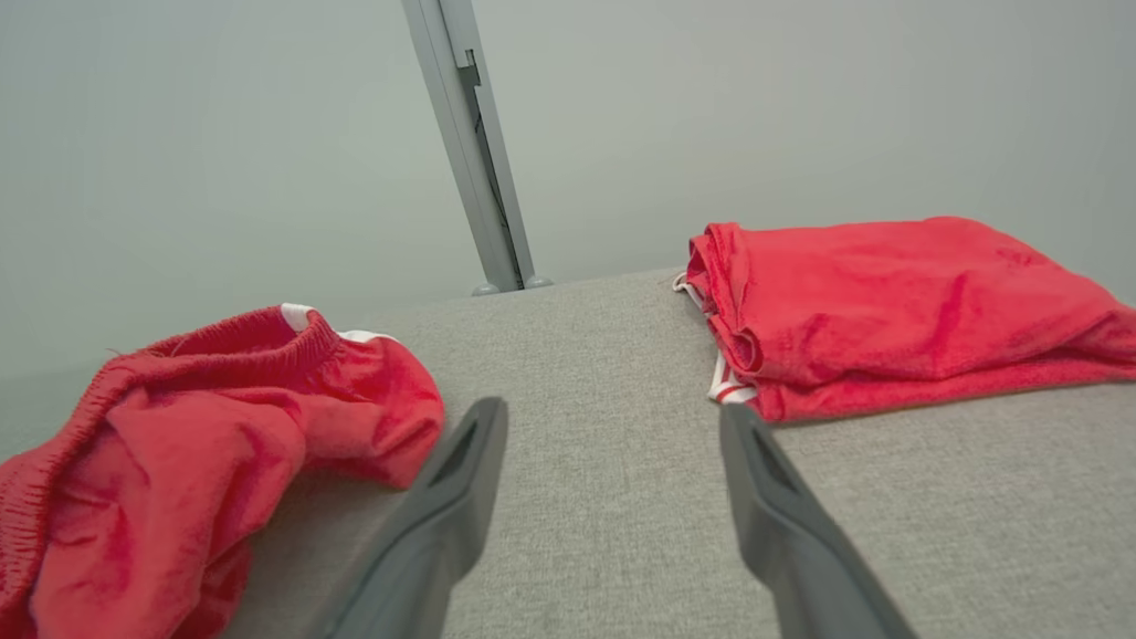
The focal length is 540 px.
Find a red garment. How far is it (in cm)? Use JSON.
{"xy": [84, 556], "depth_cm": 14.4}
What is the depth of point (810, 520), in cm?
8.0
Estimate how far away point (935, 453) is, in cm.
21.6
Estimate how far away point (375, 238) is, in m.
0.659
